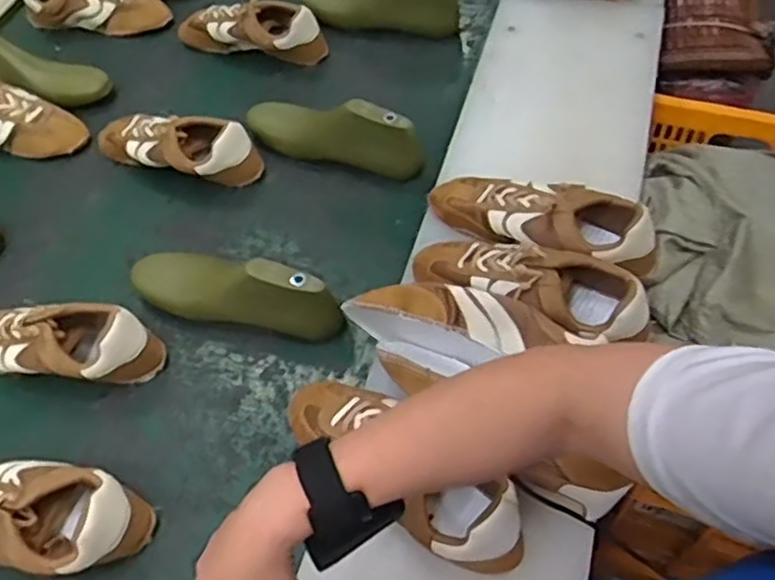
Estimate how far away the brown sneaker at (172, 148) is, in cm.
96.2
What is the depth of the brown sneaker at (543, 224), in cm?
78.4
